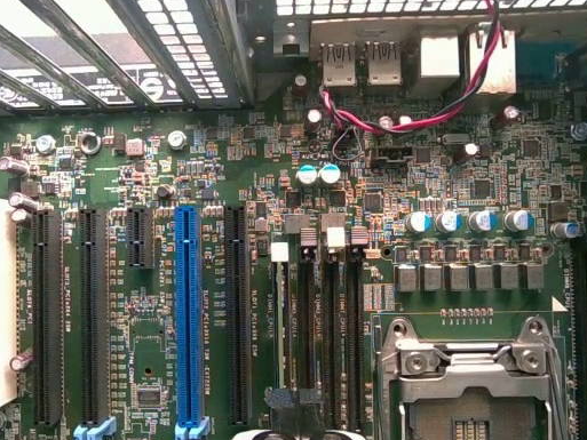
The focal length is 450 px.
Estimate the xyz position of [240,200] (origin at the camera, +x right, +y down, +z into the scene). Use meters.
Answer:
(-0.023, -0.008, 0.193)

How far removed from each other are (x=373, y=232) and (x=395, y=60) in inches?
2.75

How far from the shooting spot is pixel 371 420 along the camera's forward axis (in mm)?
187

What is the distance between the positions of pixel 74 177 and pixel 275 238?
92 millimetres

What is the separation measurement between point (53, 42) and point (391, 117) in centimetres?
12.9

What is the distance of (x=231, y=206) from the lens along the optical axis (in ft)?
0.61

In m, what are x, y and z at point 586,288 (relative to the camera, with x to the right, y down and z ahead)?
(0.121, 0.028, 0.189)

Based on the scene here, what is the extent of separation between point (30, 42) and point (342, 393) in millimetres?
169

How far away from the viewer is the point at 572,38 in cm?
17.9

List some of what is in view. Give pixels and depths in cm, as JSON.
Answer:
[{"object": "CPU socket", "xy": [469, 396], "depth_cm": 18.7}]

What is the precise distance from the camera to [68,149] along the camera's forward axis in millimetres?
194

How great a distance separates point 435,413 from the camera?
18.6 cm

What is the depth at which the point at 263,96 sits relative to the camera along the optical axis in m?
0.20

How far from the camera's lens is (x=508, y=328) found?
191mm

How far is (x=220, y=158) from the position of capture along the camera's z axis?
0.19 meters
